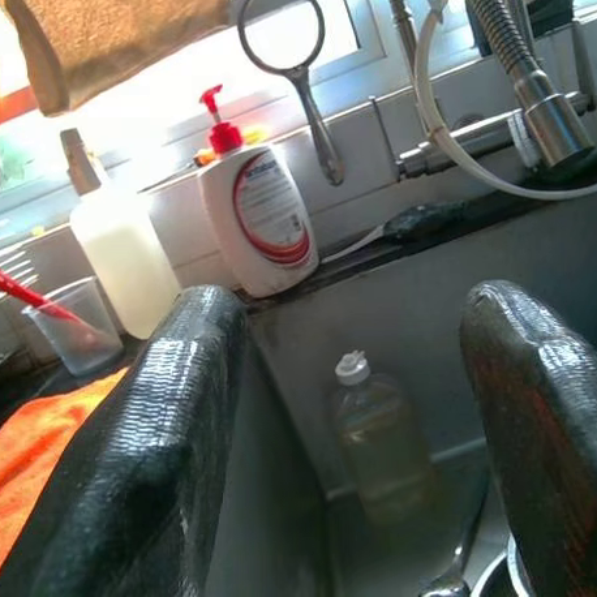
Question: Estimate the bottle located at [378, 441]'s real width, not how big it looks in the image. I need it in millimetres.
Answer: About 71 mm.

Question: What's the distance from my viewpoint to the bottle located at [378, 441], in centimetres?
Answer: About 45.9 cm.

